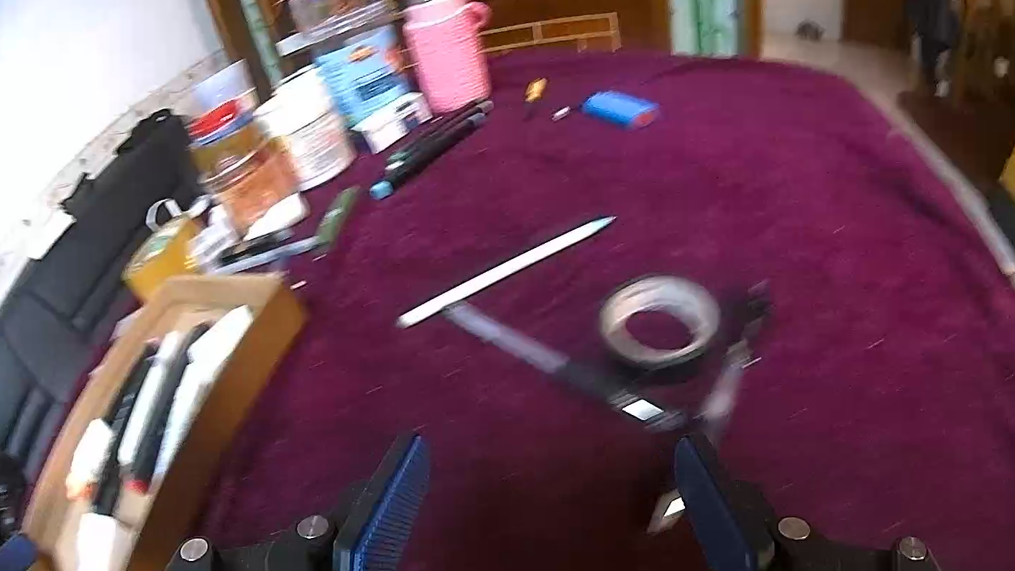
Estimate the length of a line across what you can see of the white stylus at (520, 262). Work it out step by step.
Real span: about 15.2 cm
Edges: (398, 325), (611, 216)
Span in the image = sqrt((611 - 398)^2 + (325 - 216)^2) = 239 px
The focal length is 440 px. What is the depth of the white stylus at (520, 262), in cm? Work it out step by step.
Depth = focal length * real span / span in the image = 440 * 15.2 / 239 = 28.0 cm
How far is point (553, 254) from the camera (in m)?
0.272
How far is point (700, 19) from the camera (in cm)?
100.6
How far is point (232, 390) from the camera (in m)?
0.199
